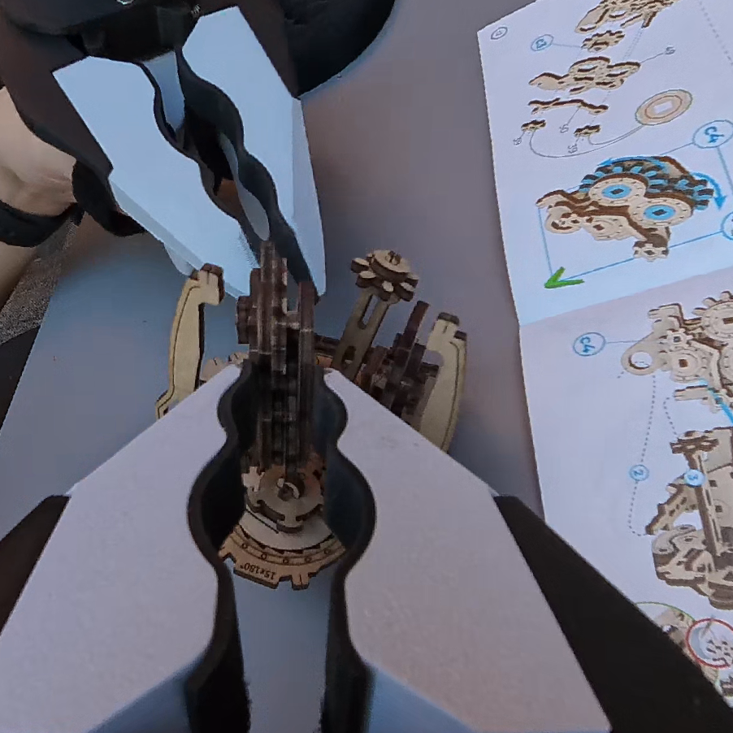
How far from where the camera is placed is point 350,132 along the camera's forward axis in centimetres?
29.7

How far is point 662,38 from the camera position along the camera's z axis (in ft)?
0.790

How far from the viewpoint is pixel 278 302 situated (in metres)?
0.143

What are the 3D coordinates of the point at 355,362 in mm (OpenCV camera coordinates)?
(-5, 0, 167)

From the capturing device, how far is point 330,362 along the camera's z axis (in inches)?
6.64

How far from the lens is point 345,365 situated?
0.167 meters

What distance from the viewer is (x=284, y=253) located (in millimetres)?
198

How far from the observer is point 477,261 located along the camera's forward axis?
227 millimetres

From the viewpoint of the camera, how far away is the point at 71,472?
26.8 centimetres

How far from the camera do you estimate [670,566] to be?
0.155m
